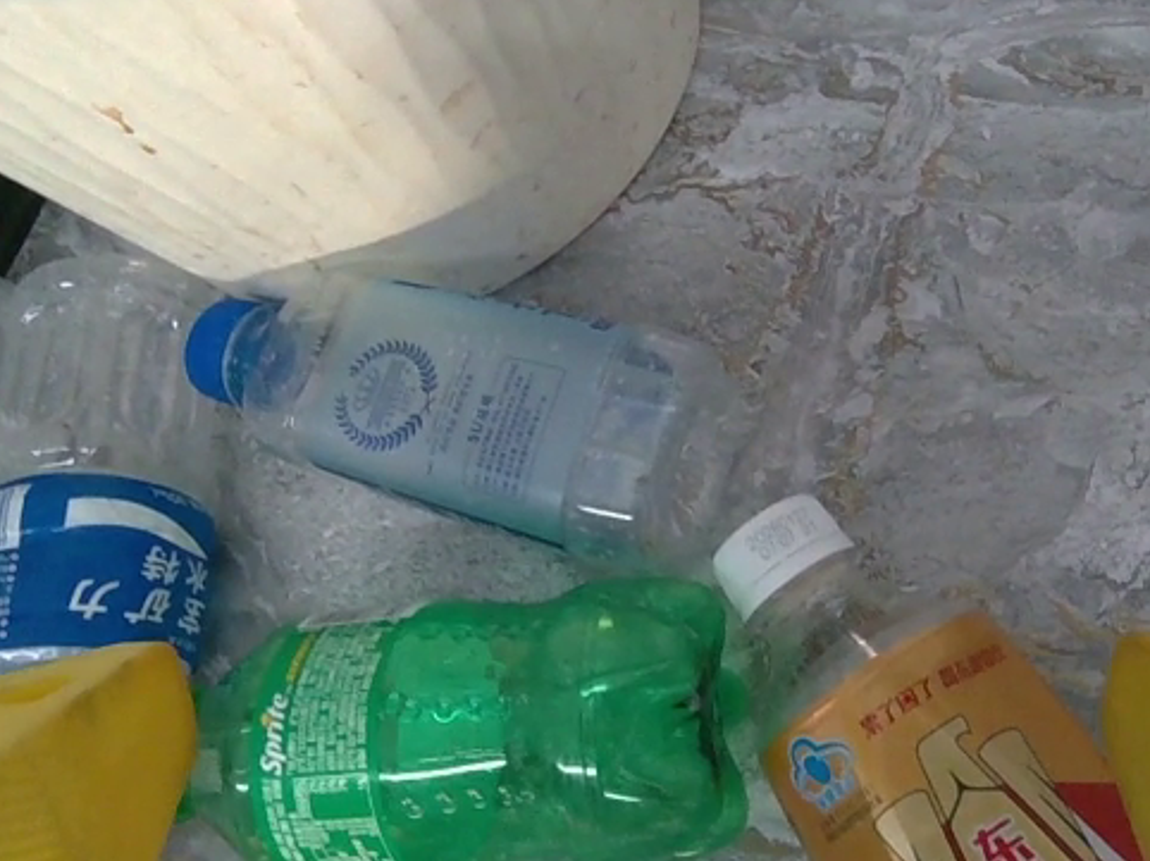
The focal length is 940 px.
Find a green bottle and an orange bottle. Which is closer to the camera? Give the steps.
Green bottle: at (461, 738), depth ~ 19.2 cm
Orange bottle: at (934, 773), depth ~ 16.4 cm
Comparison: 16.4 < 19.2
Closer to the camera: orange bottle
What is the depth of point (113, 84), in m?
0.186
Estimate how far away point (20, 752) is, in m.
0.070
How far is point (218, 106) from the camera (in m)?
0.198
